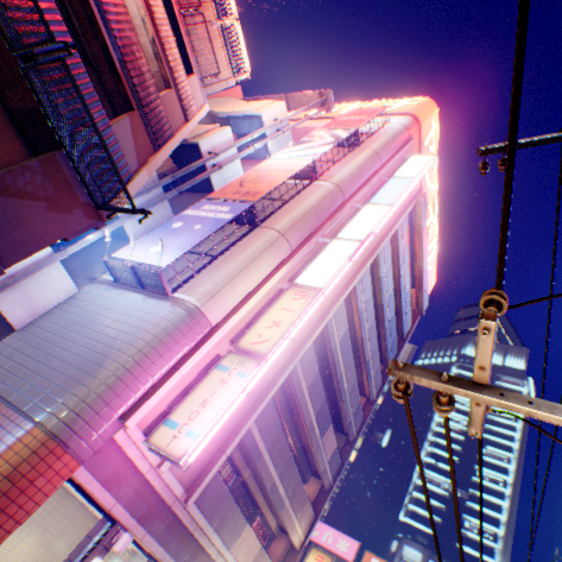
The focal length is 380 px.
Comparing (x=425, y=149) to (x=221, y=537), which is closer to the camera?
(x=221, y=537)

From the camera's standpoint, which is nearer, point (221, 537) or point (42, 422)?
point (42, 422)

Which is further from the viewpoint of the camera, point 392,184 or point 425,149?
point 425,149

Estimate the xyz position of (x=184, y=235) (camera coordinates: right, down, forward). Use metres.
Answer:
(-3.14, -1.50, 13.10)

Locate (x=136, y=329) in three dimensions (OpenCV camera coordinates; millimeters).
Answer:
(-3908, 1346, 10835)

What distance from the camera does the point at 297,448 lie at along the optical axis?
19.8 metres

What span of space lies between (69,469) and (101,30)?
383 inches

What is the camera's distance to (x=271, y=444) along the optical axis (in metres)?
15.1

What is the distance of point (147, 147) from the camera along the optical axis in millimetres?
10242

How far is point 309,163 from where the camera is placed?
662 inches

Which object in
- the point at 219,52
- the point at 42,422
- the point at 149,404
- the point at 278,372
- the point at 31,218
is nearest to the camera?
the point at 31,218

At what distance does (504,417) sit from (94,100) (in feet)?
235

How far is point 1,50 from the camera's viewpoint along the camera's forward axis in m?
6.37

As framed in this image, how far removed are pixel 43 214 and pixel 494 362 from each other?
78950mm

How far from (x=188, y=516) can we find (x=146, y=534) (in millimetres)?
1406

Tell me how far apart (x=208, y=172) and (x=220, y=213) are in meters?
3.41

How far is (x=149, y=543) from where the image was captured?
11.0 metres

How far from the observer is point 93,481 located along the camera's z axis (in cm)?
927

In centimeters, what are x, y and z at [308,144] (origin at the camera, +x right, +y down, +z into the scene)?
(147, -691, 1939)

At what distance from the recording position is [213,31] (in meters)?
17.8

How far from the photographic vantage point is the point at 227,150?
56.6ft

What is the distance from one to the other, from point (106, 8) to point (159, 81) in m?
4.22

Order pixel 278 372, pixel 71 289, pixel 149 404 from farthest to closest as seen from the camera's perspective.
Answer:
pixel 278 372 → pixel 71 289 → pixel 149 404
